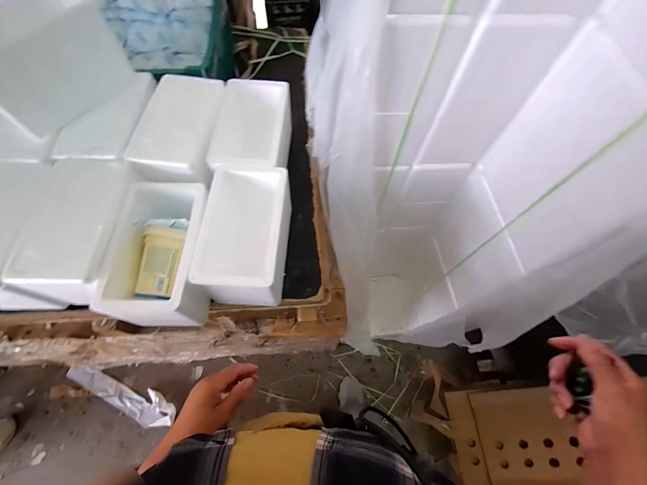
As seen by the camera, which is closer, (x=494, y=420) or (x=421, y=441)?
(x=494, y=420)

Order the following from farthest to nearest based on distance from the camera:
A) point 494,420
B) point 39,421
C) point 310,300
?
1. point 39,421
2. point 494,420
3. point 310,300

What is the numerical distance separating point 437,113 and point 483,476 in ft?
3.849

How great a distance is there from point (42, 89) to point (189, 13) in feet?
1.607

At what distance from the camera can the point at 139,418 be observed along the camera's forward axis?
1.222 metres

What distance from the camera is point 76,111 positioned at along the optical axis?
2.073ft

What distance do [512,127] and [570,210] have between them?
0.208 metres

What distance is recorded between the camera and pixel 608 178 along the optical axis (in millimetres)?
406

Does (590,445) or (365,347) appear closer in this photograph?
(590,445)

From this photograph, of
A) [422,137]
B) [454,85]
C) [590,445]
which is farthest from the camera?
[422,137]

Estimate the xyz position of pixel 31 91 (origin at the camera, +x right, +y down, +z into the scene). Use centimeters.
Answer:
(-54.3, -28.1, 56.6)

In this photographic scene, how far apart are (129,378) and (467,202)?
1459mm

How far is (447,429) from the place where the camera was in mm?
1103

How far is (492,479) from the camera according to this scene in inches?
39.99

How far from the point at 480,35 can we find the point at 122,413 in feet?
5.391

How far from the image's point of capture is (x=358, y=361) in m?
1.353

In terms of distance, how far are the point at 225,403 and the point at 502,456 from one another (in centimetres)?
107.1

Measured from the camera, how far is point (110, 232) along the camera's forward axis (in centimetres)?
55.0

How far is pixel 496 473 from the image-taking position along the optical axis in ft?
3.326

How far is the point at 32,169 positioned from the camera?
60.3cm

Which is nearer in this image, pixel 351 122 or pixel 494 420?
pixel 351 122

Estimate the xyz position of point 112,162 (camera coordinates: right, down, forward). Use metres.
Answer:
(-0.424, -0.162, 0.613)

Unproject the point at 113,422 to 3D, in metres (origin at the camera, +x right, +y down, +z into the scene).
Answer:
(-0.856, 0.732, 1.239)
